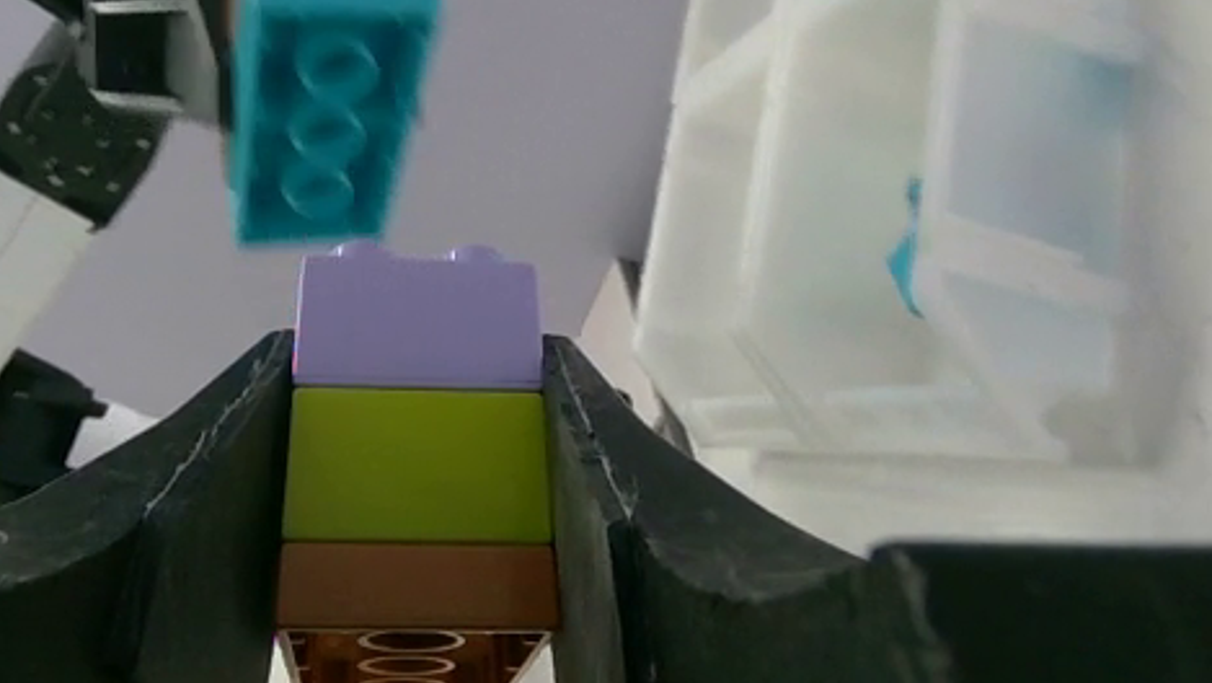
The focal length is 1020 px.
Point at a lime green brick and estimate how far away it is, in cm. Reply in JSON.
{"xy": [388, 464], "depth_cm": 12.0}
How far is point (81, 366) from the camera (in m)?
0.857
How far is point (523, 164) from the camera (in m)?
0.789
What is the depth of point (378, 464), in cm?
12.0
